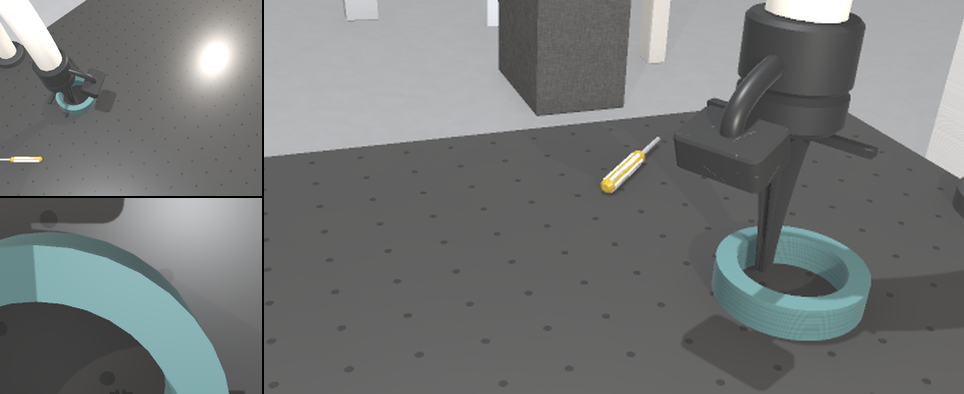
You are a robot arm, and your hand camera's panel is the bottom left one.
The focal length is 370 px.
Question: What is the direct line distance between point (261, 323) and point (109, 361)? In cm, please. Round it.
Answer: roughly 5 centimeters

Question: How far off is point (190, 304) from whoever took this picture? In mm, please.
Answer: roughly 122 millimeters

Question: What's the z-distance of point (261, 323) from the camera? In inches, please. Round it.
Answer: roughly 5 inches

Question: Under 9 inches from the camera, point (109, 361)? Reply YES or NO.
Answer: YES

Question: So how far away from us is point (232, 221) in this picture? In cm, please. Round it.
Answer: roughly 11 centimeters

